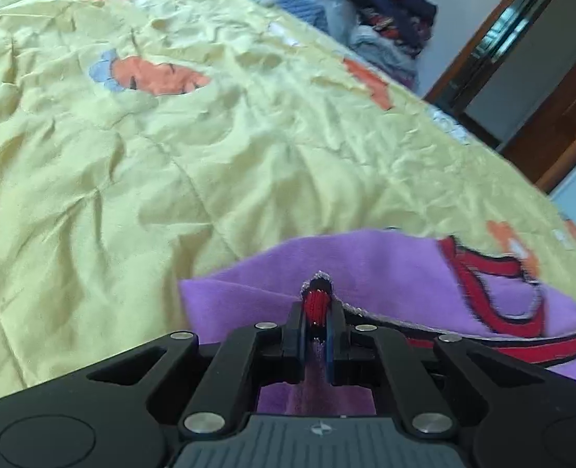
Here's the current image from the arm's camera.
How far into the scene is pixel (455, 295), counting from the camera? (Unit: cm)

25.7 centimetres

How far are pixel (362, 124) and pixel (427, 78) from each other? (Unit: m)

2.134 metres

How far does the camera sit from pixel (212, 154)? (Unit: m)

0.237 metres

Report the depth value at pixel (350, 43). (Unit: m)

1.758 metres

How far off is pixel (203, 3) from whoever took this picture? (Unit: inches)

17.3 inches

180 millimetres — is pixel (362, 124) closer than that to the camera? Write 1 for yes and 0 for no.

0

